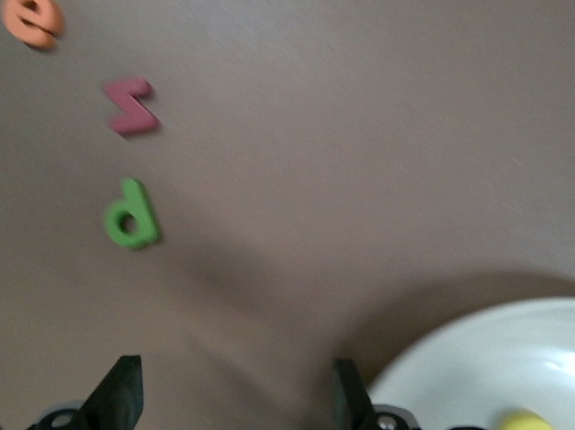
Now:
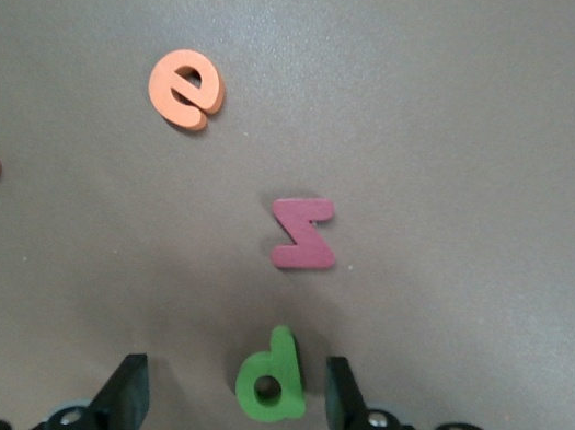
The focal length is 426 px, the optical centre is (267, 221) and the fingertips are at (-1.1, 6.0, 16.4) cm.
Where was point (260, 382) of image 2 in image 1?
[120, 219]
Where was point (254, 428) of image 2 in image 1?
[124, 251]
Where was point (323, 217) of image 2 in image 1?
[141, 90]
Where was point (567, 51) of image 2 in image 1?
out of view
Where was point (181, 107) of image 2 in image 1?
[28, 29]
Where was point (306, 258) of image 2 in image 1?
[135, 123]
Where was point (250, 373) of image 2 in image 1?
[111, 214]
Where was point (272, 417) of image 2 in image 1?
[134, 242]
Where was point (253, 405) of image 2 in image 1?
[119, 236]
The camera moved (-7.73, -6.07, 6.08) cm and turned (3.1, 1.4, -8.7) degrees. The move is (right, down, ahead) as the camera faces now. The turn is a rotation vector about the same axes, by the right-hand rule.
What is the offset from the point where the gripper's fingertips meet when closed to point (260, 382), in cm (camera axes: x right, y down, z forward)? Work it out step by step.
Match in image 1: (120, 219)
Lens distortion: small
Corrected for the turn = (120, 219) rotated by (-3.1, -1.4, 8.7) degrees = (109, 219)
Shift in y = 219 − 382 = -163 px
Pixels from centre = 219 − 221 = -2 px
Depth = (focal length × move down − pixels from centre × move ahead) / shift = (426 × (-6.07) − (-2) × 6.08) / (-163) = (-2585.82 − (-12.16)) / (-163) = -2573.66 / (-163) = 15.8 cm
Right of the camera = (x − centre x) × depth / focal length = (260 − 267) × 15.8 / 426 = -0.3 cm
Down from the camera = (y − centre y) × depth / focal length = (382 − 221) × 15.8 / 426 = 6.0 cm
From the fingertips = (right, down, depth) − fingertips = (-0.3, 6.0, 15.8) − (-1.1, 6.0, 16.4) = (0.8, 0.0, -0.6) cm
Would the fingertips close on that exact spot? yes
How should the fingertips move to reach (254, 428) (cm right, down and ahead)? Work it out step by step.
Match in image 1: (124, 251)
Lens distortion: small
Corrected for the turn = (124, 251) rotated by (-3.1, -1.4, 8.7) degrees = (107, 251)
Shift in y = 251 − 428 = -177 px
Pixels from centre = 251 − 221 = 30 px
Depth = (focal length × move down − pixels from centre × move ahead) / shift = (426 × (-6.07) − 30 × 6.08) / (-177) = (-2585.82 − 182.4) / (-177) = -2768.22 / (-177) = 15.6 cm
Right of the camera = (x − centre x) × depth / focal length = (254 − 267) × 15.6 / 426 = -0.5 cm
Down from the camera = (y − centre y) × depth / focal length = (428 − 221) × 15.6 / 426 = 7.6 cm
From the fingertips = (right, down, depth) − fingertips = (-0.5, 7.6, 15.6) − (-1.1, 6.0, 16.4) = (0.6, 1.6, -0.8) cm
Would the fingertips close on that exact spot? maybe
